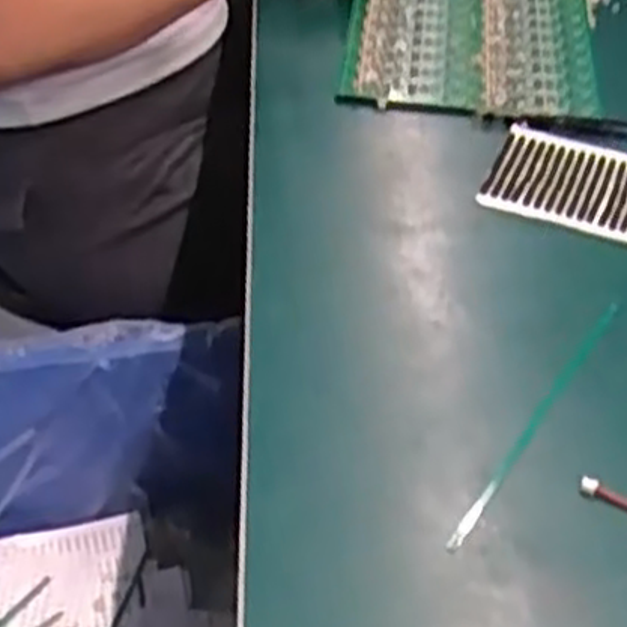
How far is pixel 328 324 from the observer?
0.548 m

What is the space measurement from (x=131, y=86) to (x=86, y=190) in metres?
0.088

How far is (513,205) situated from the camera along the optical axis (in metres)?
0.617

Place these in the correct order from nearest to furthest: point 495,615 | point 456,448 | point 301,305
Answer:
point 495,615 < point 456,448 < point 301,305

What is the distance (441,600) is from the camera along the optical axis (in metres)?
0.420

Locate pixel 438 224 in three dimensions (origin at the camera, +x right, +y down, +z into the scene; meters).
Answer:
(0.070, -0.050, 0.608)

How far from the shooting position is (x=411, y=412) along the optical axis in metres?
0.504

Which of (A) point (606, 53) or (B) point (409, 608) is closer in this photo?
(B) point (409, 608)

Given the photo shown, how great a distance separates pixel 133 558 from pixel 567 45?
0.485 m

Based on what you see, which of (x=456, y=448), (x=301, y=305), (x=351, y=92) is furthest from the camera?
(x=351, y=92)

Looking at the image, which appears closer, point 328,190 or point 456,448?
point 456,448

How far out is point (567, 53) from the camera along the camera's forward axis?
0.745 metres

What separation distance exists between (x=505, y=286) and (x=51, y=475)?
1.272 ft

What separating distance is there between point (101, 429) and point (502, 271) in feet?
1.068

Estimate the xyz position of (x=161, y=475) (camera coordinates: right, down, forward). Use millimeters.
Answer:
(-113, 121, 805)

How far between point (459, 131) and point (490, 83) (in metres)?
0.054

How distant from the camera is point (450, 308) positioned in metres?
0.563

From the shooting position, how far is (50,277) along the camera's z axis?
92.2 centimetres

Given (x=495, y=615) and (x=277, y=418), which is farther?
(x=277, y=418)

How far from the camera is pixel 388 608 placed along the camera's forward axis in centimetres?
41.8

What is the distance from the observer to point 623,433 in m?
0.482

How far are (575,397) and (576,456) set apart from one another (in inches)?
1.47

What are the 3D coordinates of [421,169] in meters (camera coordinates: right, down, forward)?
(0.065, -0.086, 0.645)
